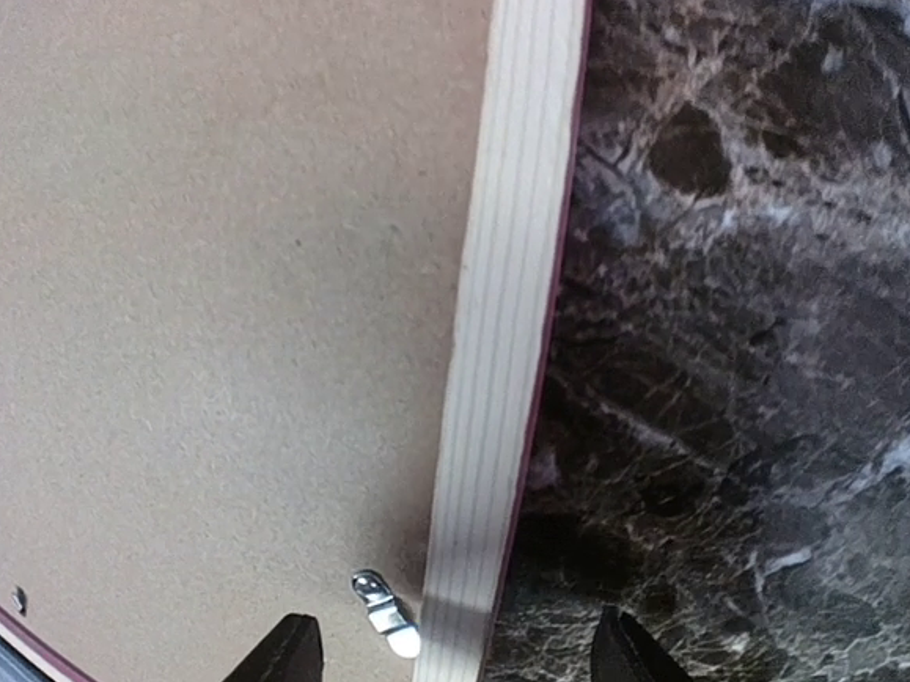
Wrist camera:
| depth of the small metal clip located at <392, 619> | 12 cm |
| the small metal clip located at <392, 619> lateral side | left |
